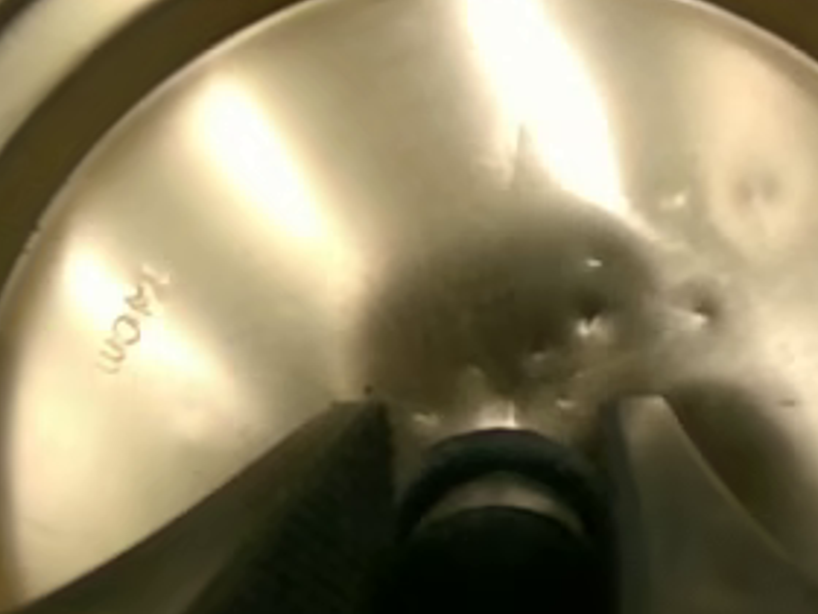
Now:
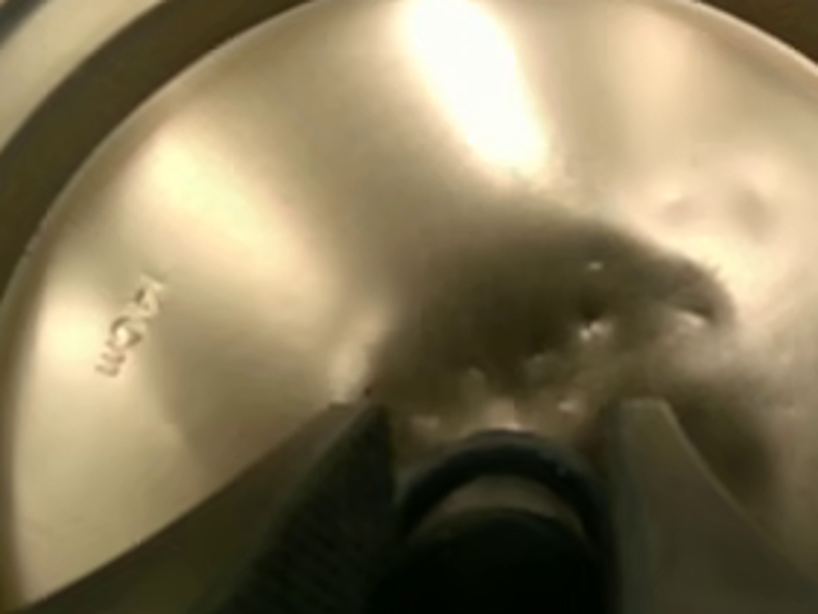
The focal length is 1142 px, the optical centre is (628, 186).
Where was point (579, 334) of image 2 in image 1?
moved
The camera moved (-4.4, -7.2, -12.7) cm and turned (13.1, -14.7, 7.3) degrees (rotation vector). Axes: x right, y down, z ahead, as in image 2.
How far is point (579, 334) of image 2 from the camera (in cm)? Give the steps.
Match in image 1: it moved, so can't triangulate
Depth ≈ 15.3 cm
